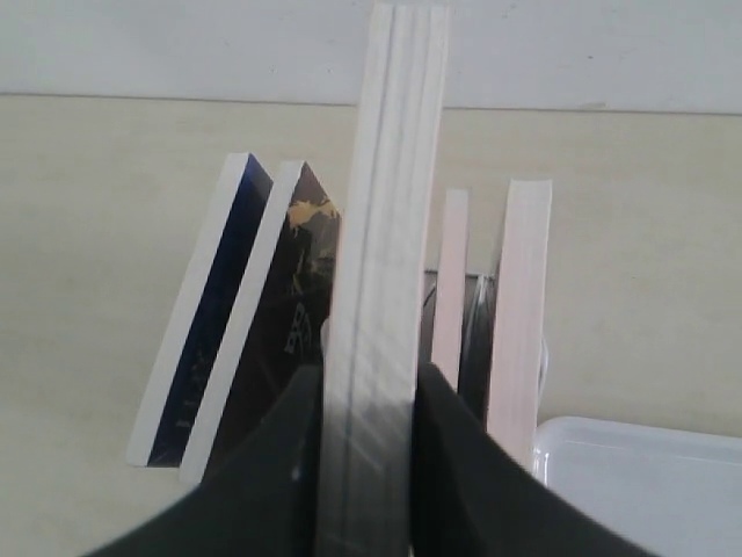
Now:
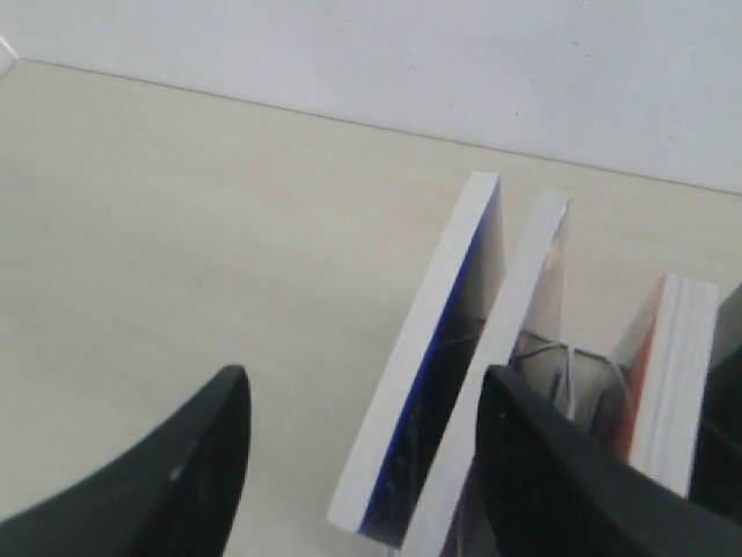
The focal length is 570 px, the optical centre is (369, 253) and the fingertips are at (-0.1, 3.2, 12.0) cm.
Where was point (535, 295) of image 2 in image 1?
[279, 245]
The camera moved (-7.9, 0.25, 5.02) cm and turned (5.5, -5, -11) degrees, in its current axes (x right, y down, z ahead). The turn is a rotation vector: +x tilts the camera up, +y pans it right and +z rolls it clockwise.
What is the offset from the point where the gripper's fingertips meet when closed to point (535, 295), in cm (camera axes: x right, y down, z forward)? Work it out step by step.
In image 1: (279, 245)
Lens distortion: small
Corrected for the turn = (279, 245) rotated by (-5.5, 5, 11) degrees = (327, 287)
Shift in x = 327 - 535 = -208 px
Pixels from centre = 327 - 369 = -42 px
Depth = (focal length · move right - pixels from centre · move ahead) / shift = (570 · (-7.9) - (-42) · 5.02) / (-208) = (-4503 - (-210.84)) / (-208) = -4292.16 / (-208) = 20.6 cm
Right of the camera = (x - centre x) · depth / focal length = (535 - 369) · 20.6 / 570 = 6.0 cm
Down from the camera = (y - centre y) · depth / focal length = (295 - 253) · 20.6 / 570 = 1.5 cm
From the fingertips = (right, down, depth) - fingertips = (6.0, 1.5, 20.6) - (-0.1, 3.2, 12.0) = (6.1, -1.7, 8.6) cm
Between the fingers? no
